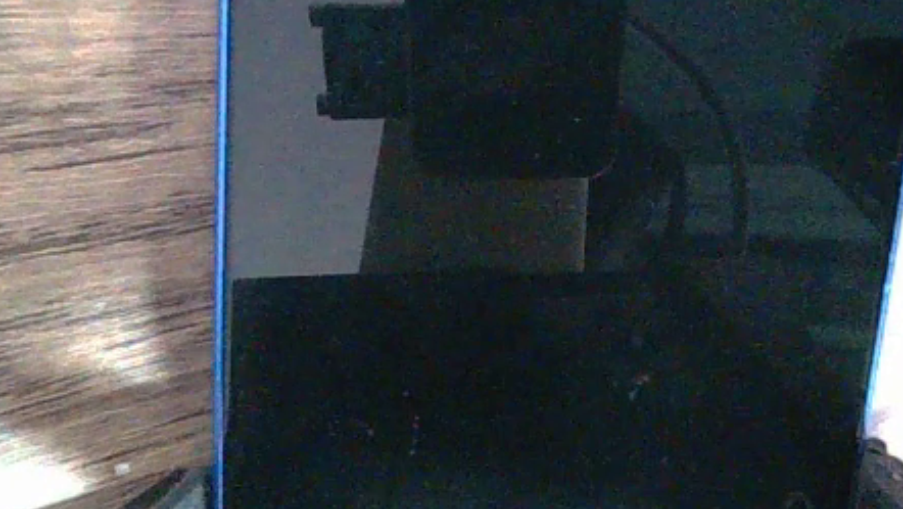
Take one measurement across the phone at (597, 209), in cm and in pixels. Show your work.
Real size ≈ 7.2 cm
Edge pixels: (220, 204), (896, 214)
Size in the image = √((896 - 220)² + (214 - 204)²) = 676 px
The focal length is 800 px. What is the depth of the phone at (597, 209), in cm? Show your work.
Depth = focal length · real size / size in the image = 800 · 7.2 / 676 = 8.5 cm
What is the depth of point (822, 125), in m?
0.085
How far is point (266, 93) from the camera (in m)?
0.079
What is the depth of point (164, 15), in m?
0.082
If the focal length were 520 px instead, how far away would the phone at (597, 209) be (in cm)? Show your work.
Depth = focal length · real size / size in the image = 520 · 7.2 / 676 = 5.5 cm
